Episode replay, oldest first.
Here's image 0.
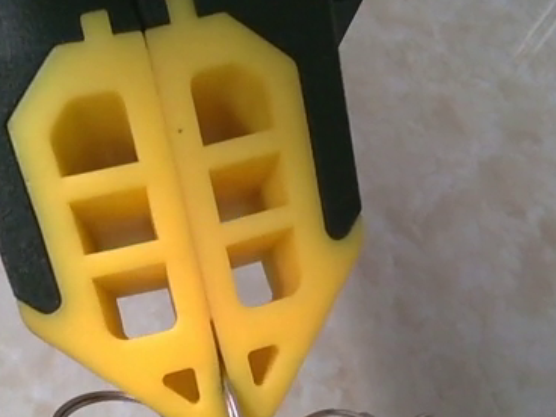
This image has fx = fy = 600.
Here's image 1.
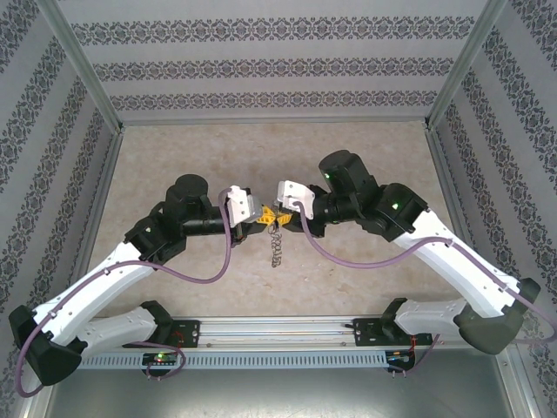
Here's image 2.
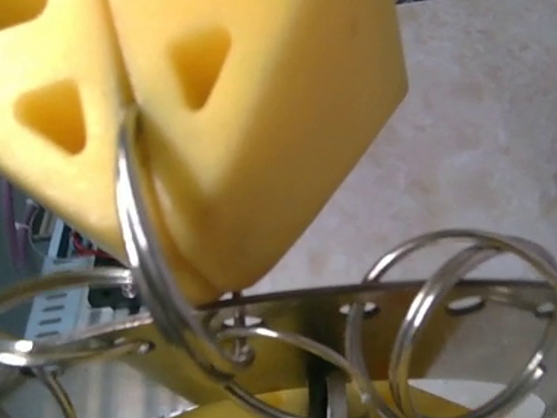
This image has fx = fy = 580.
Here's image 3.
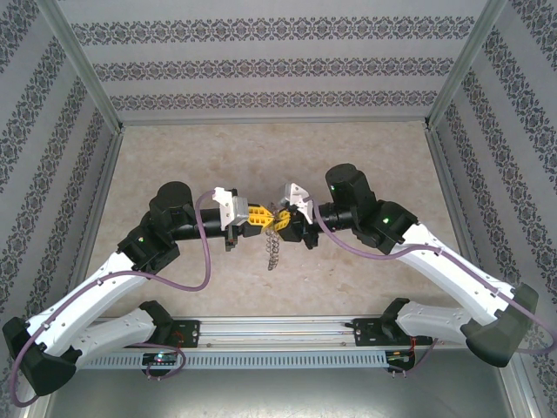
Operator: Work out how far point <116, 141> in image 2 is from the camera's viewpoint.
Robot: About 45 mm.
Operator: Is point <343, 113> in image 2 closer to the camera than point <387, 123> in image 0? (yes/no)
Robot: Yes.
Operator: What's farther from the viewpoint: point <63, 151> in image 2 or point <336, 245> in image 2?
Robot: Point <336, 245> in image 2.
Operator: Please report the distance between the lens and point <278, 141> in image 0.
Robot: About 84 mm.
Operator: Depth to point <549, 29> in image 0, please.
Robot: About 709 mm.
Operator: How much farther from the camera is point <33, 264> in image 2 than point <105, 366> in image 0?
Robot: 417 mm.
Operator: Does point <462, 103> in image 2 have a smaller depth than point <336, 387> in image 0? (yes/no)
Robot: No.
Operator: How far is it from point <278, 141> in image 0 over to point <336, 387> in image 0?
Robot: About 369 mm.
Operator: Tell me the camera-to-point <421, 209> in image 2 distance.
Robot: About 465 mm.
